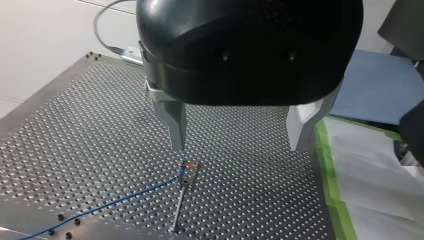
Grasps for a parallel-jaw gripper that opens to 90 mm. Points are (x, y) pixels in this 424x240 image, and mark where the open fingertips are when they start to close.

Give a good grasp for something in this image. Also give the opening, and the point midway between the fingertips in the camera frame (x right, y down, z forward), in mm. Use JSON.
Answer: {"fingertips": [[171, 192], [191, 194]], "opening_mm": 35, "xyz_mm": [-60, 113, 537]}

